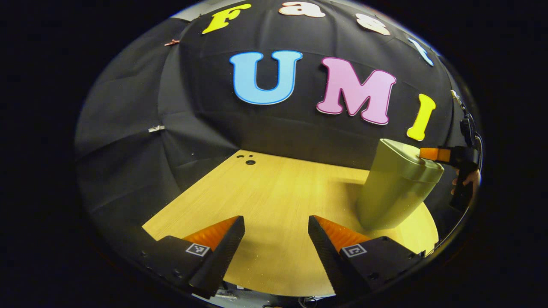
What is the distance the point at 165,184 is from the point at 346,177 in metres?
1.044

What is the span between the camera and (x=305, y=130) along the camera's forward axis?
0.630 m

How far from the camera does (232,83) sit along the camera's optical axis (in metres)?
0.555

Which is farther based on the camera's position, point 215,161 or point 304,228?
point 215,161

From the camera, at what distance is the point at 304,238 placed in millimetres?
325

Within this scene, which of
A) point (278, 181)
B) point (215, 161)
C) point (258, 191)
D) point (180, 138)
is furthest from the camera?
point (215, 161)

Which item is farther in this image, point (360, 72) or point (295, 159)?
point (295, 159)

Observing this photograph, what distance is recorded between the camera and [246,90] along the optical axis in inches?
22.19

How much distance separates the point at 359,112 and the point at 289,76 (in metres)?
0.359

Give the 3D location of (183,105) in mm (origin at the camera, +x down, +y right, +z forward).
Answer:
(-348, -540, 613)

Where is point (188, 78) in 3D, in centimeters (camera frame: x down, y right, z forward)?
(-52.3, -50.6, 55.0)

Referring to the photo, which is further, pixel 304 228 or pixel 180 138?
pixel 180 138

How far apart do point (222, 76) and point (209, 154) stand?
52.7 cm

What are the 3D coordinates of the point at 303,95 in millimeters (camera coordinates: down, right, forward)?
(-311, 122, 533)

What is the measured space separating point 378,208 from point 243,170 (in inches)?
23.03

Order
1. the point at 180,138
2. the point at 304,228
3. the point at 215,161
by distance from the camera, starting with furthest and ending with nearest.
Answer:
the point at 215,161, the point at 180,138, the point at 304,228

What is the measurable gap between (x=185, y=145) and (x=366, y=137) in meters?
0.999

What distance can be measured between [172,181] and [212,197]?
1.491 ft

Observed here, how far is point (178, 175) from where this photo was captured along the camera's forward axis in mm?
695

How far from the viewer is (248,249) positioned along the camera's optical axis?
0.280 meters

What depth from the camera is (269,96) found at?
560mm

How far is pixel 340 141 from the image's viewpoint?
0.615 meters

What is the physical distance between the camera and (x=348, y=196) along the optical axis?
1.631ft
